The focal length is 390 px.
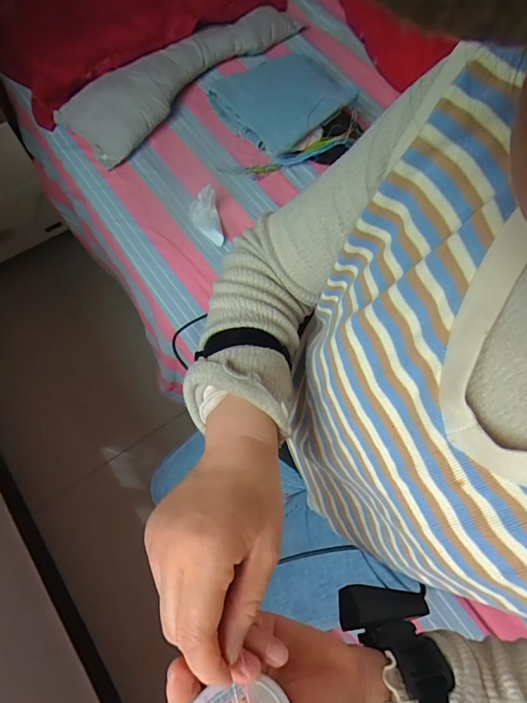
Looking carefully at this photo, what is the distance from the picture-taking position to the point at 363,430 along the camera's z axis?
0.284 metres

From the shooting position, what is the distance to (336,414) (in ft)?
1.008

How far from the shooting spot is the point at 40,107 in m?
0.797

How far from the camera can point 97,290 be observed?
1.372 m

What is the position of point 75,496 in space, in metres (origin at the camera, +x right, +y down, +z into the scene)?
(-0.570, 0.441, 1.196)

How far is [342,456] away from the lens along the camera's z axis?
321 mm

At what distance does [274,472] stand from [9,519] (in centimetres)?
106.6

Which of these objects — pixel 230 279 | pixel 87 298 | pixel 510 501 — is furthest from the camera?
pixel 87 298

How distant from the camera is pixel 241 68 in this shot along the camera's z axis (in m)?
0.865

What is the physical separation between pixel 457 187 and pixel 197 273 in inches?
21.60

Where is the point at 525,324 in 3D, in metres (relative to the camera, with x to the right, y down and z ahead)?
(0.139, -0.014, 0.208)

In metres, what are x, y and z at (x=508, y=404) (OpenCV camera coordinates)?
(0.137, 0.030, 0.219)

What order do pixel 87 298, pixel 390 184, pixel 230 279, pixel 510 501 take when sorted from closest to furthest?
pixel 510 501
pixel 390 184
pixel 230 279
pixel 87 298

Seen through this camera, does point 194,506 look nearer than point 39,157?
Yes

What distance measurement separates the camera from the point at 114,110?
2.505 feet

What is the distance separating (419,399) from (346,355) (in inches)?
2.35

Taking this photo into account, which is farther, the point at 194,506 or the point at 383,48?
the point at 383,48

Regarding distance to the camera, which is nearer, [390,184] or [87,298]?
[390,184]

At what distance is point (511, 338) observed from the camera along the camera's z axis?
0.214 meters

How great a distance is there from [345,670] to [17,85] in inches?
47.00

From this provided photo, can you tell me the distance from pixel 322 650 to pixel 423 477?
0.144m

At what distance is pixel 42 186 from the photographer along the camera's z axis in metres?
1.071

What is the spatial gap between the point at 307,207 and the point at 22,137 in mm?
994
